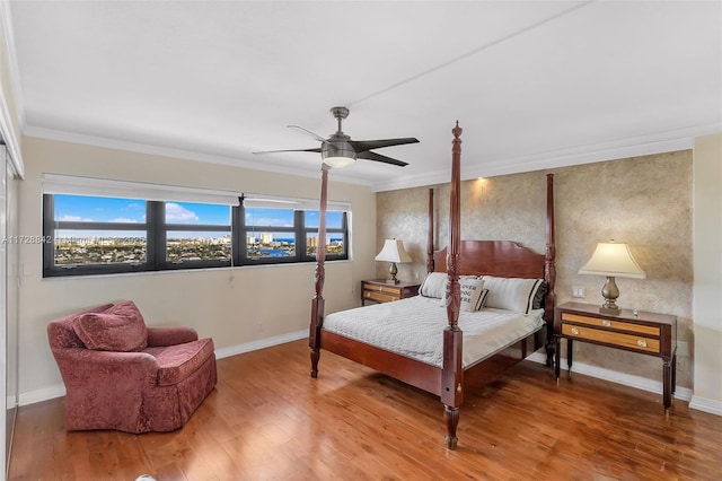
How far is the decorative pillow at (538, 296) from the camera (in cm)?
384.6
